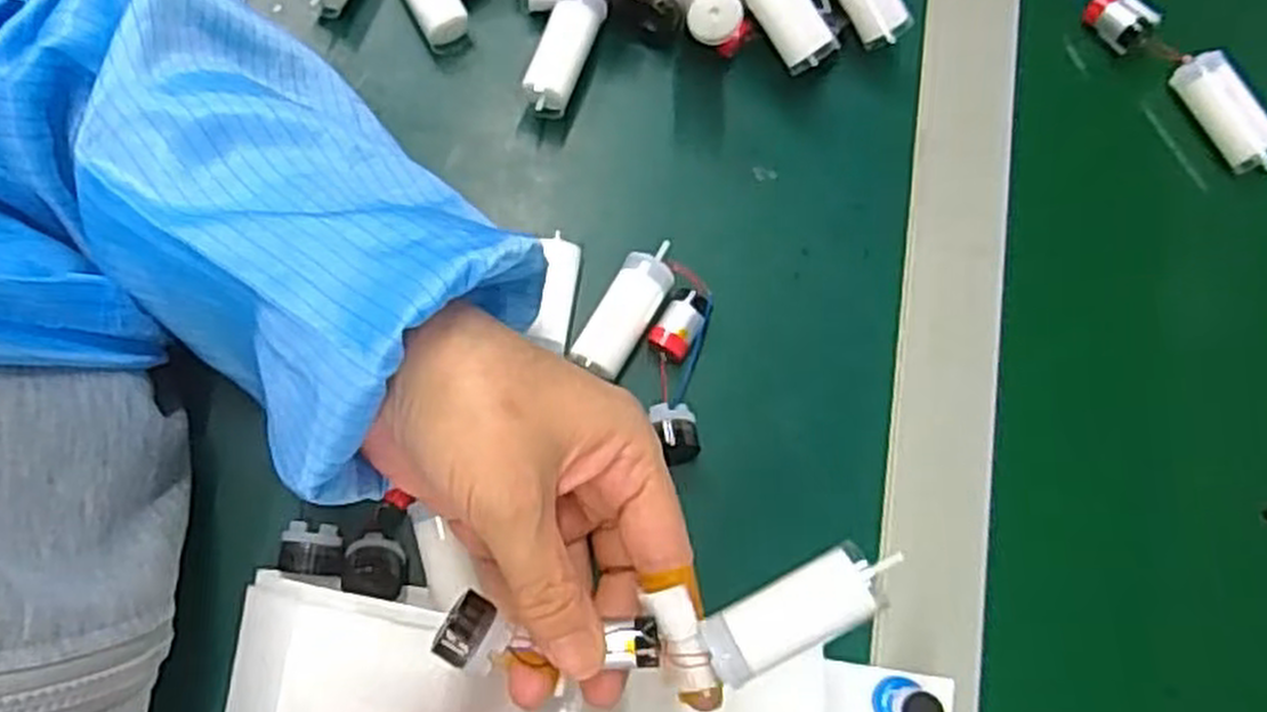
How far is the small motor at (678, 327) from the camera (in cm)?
36.1
